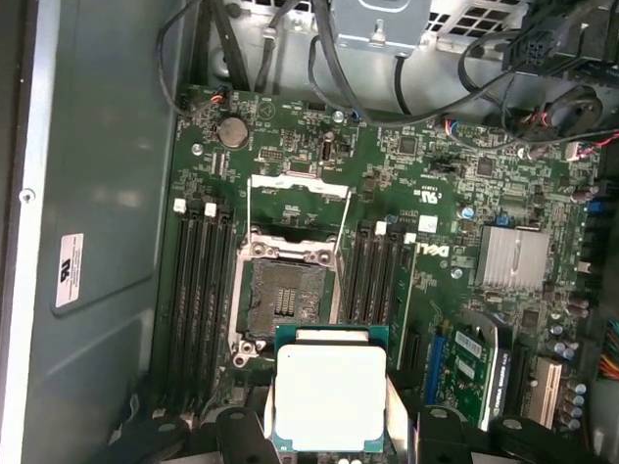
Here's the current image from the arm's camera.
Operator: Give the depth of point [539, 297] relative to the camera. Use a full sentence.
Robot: Along the camera's viewing axis, point [539, 297] is 28.8 cm out.
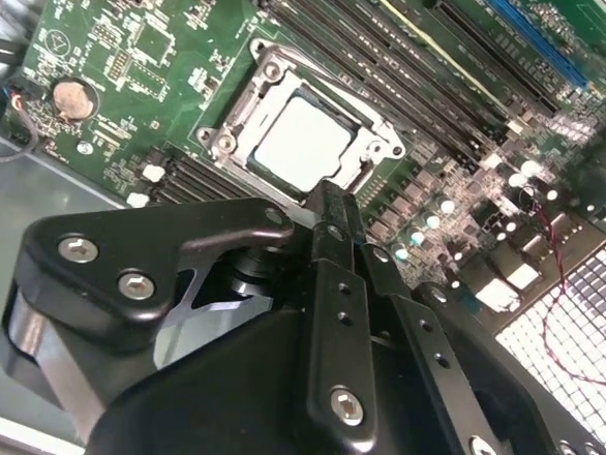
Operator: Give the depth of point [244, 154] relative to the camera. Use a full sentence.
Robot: Along the camera's viewing axis, point [244, 154] is 23.1 cm out.
